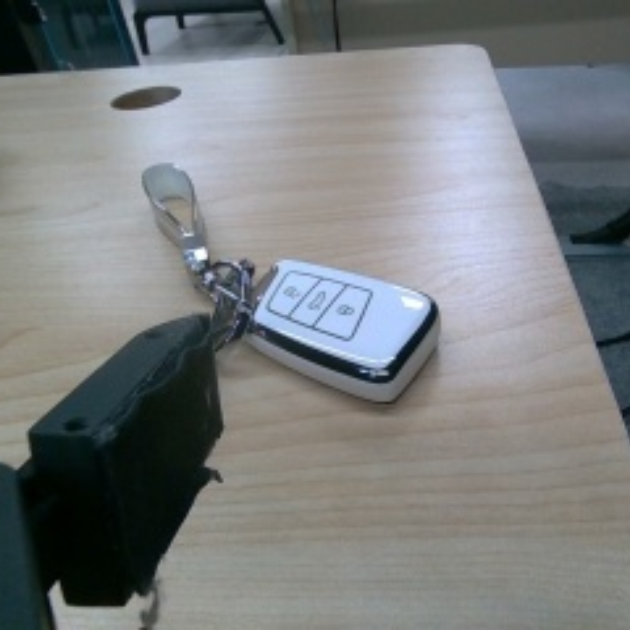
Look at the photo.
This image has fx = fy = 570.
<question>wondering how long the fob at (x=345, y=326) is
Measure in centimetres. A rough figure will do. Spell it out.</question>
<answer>six centimetres</answer>
